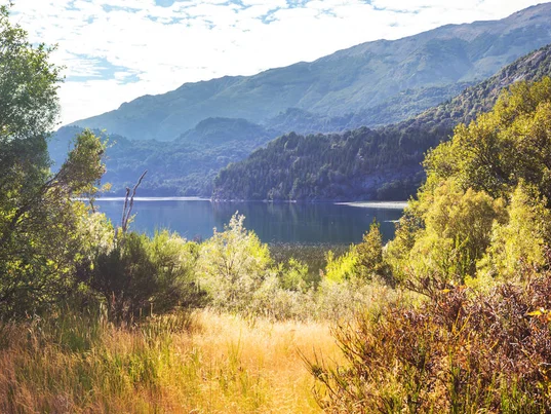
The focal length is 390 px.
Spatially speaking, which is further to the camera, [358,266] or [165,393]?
[358,266]

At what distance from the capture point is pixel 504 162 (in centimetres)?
2699

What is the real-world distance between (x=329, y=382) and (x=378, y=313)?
0.91m

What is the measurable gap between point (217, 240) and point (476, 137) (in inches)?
848

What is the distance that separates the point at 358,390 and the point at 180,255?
34.0ft

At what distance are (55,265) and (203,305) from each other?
4.85 metres

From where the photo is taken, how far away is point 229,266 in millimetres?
28401

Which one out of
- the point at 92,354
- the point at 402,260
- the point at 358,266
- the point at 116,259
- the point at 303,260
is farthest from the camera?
the point at 303,260

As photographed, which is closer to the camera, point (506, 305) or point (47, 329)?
point (506, 305)

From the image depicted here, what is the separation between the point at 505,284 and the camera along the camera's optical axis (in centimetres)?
414

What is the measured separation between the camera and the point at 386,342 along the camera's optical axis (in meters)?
3.59

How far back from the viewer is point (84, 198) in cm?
1406

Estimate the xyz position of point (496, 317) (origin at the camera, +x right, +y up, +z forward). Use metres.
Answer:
(1.97, -0.99, 3.48)

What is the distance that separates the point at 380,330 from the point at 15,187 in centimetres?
990

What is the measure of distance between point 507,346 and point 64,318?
26.9 ft

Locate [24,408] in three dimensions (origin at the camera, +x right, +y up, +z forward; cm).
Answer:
(-290, -232, 449)

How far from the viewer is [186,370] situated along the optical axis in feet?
17.3

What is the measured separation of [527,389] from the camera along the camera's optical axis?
2838mm

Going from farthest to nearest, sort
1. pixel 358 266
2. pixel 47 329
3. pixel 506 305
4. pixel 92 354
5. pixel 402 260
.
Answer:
1. pixel 358 266
2. pixel 402 260
3. pixel 47 329
4. pixel 92 354
5. pixel 506 305

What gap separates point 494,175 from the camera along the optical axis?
28.5 m

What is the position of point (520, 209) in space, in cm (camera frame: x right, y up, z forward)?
(1073, -9, 1706)

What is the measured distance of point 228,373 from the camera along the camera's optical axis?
5311mm

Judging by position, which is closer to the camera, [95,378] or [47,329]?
[95,378]
